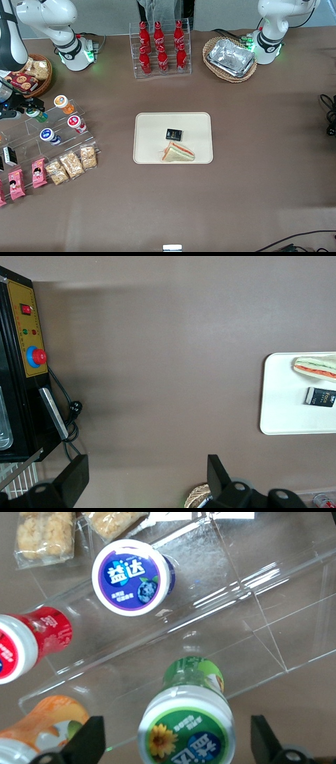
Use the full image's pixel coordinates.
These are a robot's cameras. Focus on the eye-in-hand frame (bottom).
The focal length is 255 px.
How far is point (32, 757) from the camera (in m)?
0.156
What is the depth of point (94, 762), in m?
0.127
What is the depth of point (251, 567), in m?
0.339
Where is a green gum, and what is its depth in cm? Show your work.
Location: (186, 734)
Edges: (140, 724), (233, 717)
Size in pixels = sqrt((233 - 140)^2 + (724 - 717)^2) = 93 px
True size: about 5.2 cm
Depth = focal length * true size / size in pixels = 255 * 5.2 / 93 = 14.3 cm
